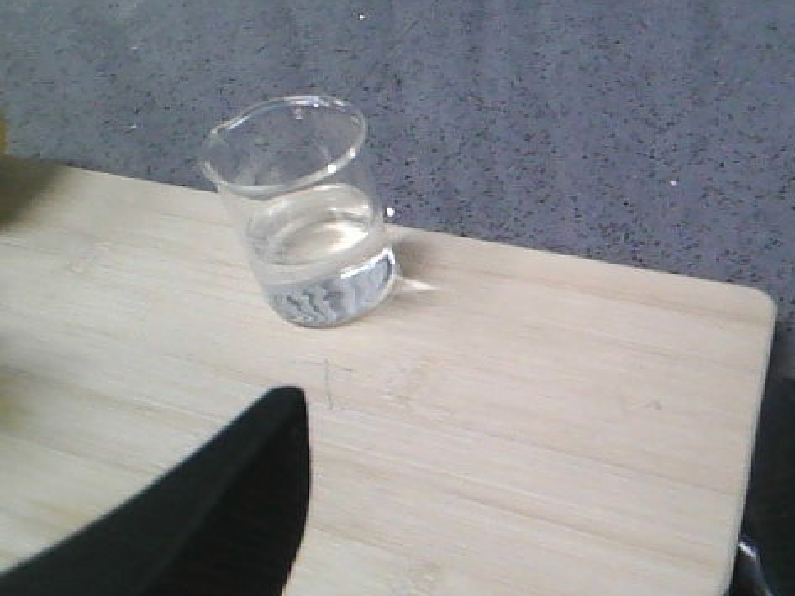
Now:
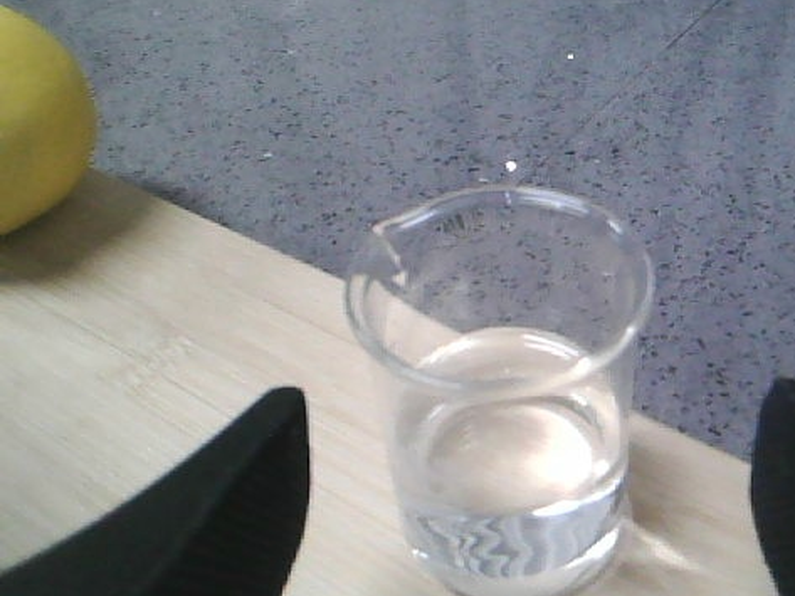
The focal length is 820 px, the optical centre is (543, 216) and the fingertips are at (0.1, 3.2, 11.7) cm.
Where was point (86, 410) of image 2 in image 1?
[49, 290]
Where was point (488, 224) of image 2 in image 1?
[281, 123]
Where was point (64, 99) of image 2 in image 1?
out of view
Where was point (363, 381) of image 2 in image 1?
[233, 242]
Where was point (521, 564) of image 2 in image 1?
[338, 303]
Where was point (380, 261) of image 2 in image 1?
[218, 146]
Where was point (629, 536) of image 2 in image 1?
[399, 282]
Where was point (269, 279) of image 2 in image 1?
[157, 199]
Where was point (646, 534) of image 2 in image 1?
[408, 280]
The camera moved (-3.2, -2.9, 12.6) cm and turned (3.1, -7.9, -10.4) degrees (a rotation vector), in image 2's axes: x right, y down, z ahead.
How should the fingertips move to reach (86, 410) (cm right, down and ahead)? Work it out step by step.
In image 1: (49, 290)
Lens distortion: small
With the camera's turn undone = (49, 290) rotated by (-3.1, 7.9, 10.4) degrees = (182, 253)
Shift in y = 253 - 410 = -157 px
Pixels from centre = 253 - 216 = 37 px
Depth = (focal length · move down - pixels from centre · move ahead) / shift = (820 · (-2.9) - 37 · 12.6) / (-157) = (-2378 - 466.2) / (-157) = -2844.2 / (-157) = 18.1 cm
Right of the camera ≈ -9.9 cm
Down from the camera ≈ 4.2 cm
Offset = (right, down, depth) - fingertips = (-9.9, 4.2, 18.1) - (0.1, 3.2, 11.7) = (-10.0, 1.0, 6.4) cm
Between the fingers? no
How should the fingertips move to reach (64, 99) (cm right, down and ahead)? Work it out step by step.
In image 1: out of view, so can't triangulate
Depth ≈ 22.0 cm
Right of the camera ≈ -12.7 cm
Down from the camera ≈ -3.1 cm
Offset = (right, down, depth) - fingertips = (-12.7, -3.1, 22.0) - (0.1, 3.2, 11.7) = (-12.8, -6.3, 10.3) cm
Between the fingers? no
